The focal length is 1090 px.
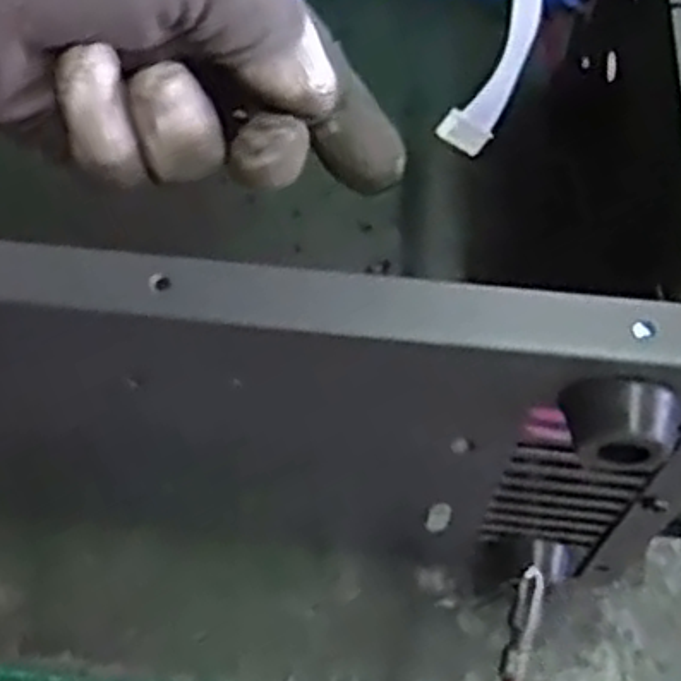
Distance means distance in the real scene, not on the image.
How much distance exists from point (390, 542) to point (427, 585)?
0.018m

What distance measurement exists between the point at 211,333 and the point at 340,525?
131mm

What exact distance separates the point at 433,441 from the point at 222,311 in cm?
7.5

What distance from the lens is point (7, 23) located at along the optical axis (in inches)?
9.42

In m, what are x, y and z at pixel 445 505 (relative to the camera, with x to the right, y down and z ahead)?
(0.030, 0.047, 0.324)

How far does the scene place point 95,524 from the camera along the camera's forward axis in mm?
364

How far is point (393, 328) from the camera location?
0.784 feet

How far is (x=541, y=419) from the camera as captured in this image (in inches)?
10.65

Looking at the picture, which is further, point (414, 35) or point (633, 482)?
point (414, 35)

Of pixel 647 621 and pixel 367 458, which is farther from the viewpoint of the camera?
pixel 647 621

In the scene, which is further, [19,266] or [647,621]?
[647,621]

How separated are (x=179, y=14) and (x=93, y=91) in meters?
0.028

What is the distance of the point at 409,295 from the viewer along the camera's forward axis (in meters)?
0.241

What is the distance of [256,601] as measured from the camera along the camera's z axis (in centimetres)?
36.1

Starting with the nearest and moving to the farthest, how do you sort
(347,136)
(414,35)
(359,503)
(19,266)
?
(19,266) → (347,136) → (359,503) → (414,35)

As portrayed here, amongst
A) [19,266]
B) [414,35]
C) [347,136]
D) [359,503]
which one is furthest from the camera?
[414,35]

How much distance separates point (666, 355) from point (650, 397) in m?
0.011

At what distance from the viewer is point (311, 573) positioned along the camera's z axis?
0.366 meters

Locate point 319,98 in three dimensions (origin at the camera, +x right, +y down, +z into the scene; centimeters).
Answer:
(-0.5, -6.2, 27.6)

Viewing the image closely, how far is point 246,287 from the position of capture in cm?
24.1

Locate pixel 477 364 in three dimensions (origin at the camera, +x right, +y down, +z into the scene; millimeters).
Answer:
(30, 5, 241)

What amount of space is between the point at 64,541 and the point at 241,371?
137 mm

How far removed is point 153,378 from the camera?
263 mm
